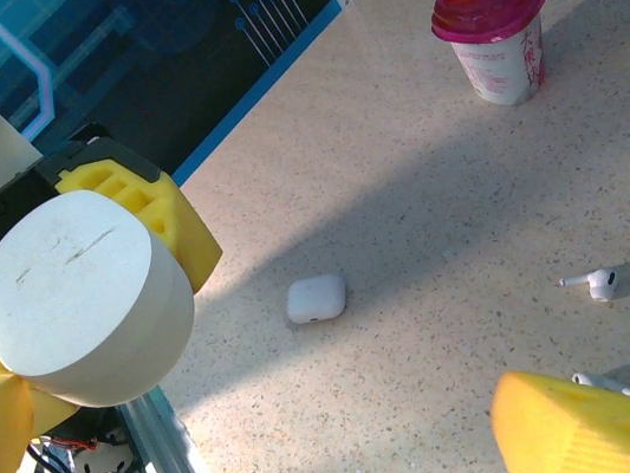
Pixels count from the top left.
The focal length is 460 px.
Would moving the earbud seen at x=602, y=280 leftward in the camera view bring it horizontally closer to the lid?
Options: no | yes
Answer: yes
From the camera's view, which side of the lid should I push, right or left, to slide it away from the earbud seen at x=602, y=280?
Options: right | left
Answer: right
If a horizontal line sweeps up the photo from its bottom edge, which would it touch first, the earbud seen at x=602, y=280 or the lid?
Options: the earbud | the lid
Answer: the earbud
